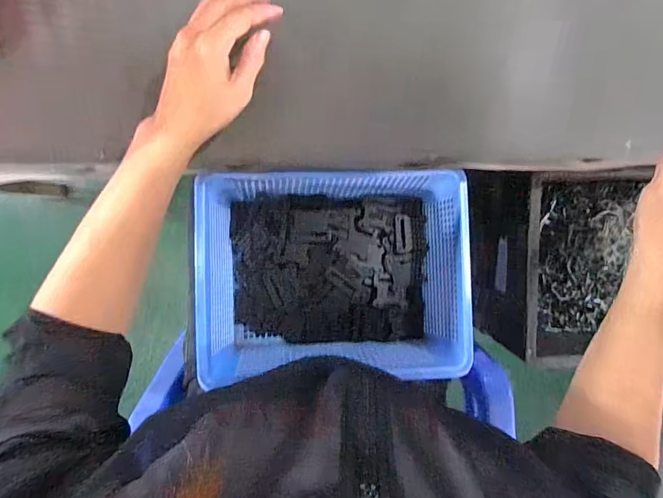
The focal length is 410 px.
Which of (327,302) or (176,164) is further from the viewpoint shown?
(327,302)

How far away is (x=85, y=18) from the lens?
38.0 cm

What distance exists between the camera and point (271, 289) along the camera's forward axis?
1.701 feet

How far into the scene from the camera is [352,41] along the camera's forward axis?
493mm

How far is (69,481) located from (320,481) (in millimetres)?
135

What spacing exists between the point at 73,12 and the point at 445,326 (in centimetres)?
50.7

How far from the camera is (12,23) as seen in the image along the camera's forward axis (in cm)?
36.5

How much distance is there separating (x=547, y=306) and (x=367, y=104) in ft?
1.287

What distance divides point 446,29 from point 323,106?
167 mm

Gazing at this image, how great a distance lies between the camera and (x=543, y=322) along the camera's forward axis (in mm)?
620

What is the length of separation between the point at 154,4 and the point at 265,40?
0.131 meters

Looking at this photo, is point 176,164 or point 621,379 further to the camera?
point 621,379

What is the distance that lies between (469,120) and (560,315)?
0.325 metres

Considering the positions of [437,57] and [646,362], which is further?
[437,57]

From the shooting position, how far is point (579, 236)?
562 millimetres

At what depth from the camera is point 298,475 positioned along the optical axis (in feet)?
0.735

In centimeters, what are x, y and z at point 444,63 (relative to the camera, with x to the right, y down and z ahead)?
(13.6, -22.3, 49.1)

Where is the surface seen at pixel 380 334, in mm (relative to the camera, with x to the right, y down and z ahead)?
(64, 112, 538)

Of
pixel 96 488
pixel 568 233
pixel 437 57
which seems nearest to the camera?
pixel 96 488

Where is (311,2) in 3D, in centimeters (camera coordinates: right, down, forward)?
(-2.3, -28.2, 46.7)

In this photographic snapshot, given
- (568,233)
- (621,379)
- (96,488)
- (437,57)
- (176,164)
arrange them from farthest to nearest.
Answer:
(568,233)
(437,57)
(621,379)
(176,164)
(96,488)

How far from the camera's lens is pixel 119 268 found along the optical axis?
343 millimetres

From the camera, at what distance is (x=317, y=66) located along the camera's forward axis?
0.501m
